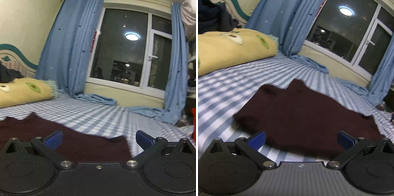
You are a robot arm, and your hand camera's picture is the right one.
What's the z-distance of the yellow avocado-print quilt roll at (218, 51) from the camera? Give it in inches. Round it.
12 inches
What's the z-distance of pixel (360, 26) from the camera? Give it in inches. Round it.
49 inches
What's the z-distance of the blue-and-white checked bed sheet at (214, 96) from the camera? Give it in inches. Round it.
9 inches
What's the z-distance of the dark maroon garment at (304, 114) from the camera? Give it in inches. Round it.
12 inches
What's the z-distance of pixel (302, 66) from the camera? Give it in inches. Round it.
45 inches
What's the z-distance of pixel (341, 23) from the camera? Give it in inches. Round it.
51 inches
